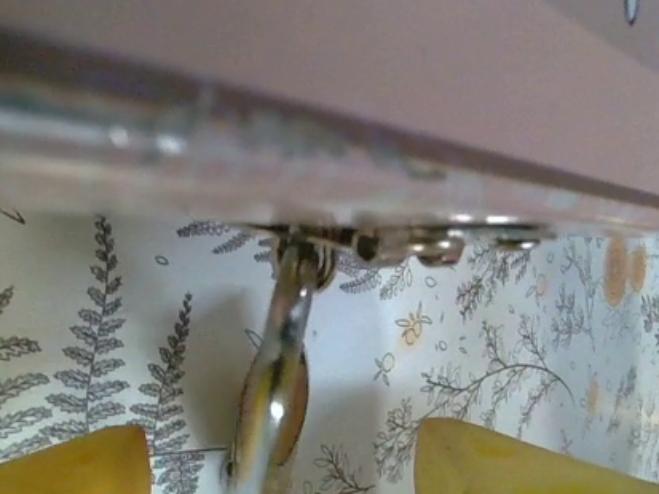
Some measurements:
- From the camera, how far is the spot at (453, 486)? Round it.
- Approximately 3 inches.
- What is the distance between the camera and the spot at (500, 424)? Round it.
- Approximately 10 inches.
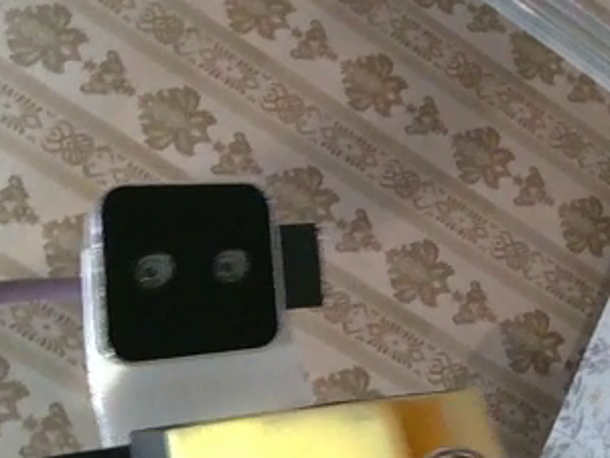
- From the camera, how far is the spot at (507, 290)? Round it.
- Approximately 31 inches.
- What is the distance between the camera and the spot at (302, 232)? Round it.
- Approximately 8 inches.
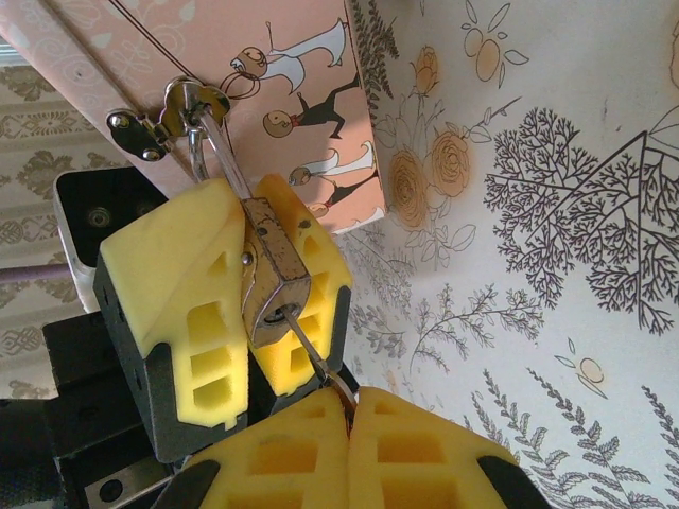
- From the camera, how far is the spot at (616, 197)? Round it.
- Approximately 4 inches.
- What is the distance between the camera and the spot at (629, 425)? Round it.
- Approximately 4 inches.
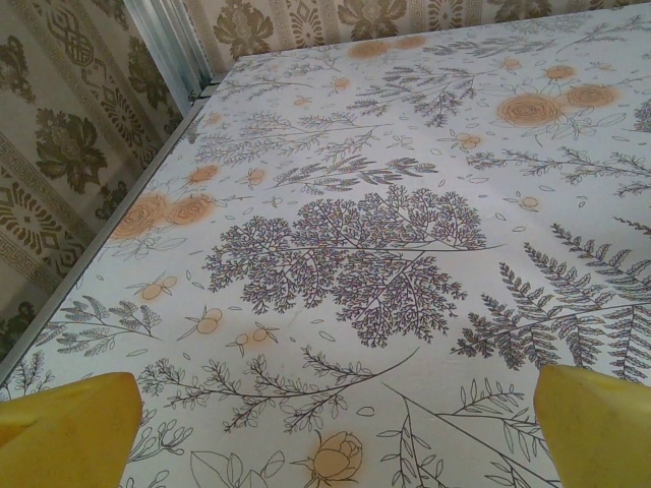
- From the camera, how far is the spot at (0, 286)? Round it.
- Approximately 11 inches.
- What is the distance between the camera and the spot at (309, 236)? Round it.
- Approximately 9 inches.
